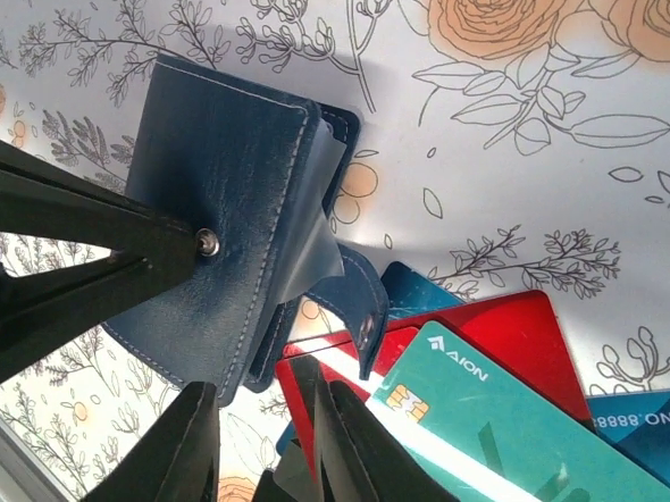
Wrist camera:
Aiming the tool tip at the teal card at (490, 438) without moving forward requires 0.062 m right and 0.041 m down.
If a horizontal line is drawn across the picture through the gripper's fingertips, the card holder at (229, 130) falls above it.
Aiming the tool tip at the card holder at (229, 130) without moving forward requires 0.014 m left and 0.036 m up.
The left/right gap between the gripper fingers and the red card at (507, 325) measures 0.065 m right.
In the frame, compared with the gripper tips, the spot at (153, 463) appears lower.
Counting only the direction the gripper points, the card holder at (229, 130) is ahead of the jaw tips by 0.076 m.
